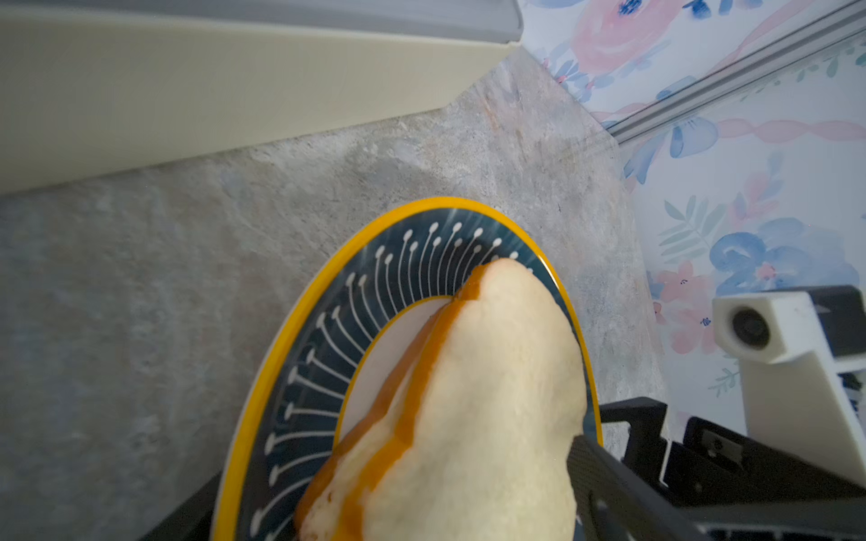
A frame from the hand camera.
The box at column 187, row 93 is located 109 mm from the end effector's fingertips.
